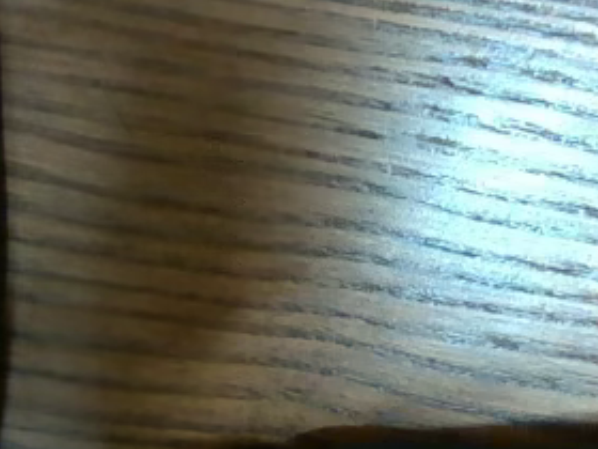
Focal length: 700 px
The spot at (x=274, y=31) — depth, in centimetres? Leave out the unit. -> 9.5
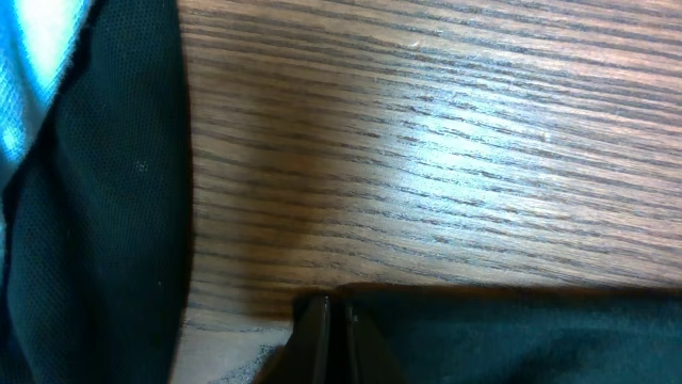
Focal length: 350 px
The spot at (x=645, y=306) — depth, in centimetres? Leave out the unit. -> 9.8
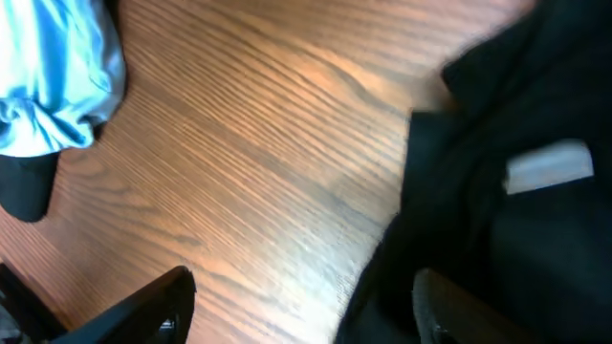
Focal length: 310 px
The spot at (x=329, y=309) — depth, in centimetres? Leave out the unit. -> 20.4
